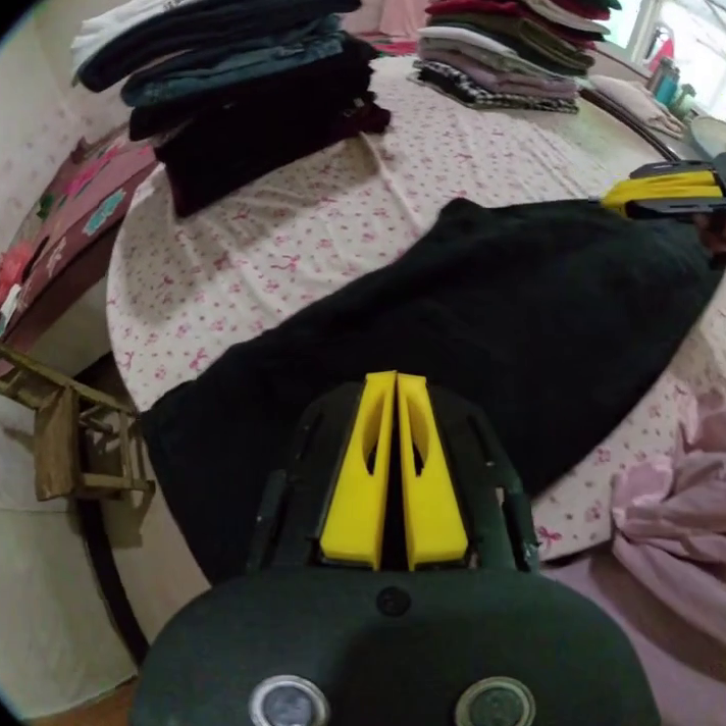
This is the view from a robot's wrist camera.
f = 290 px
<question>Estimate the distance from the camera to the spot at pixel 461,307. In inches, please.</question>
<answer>11.5</answer>
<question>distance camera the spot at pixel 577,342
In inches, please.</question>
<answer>10.7</answer>
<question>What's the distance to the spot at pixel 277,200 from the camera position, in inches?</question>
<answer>17.5</answer>
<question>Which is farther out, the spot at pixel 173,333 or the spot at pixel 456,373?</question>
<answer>spot at pixel 173,333</answer>
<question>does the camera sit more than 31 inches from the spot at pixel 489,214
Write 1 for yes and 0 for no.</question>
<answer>0</answer>
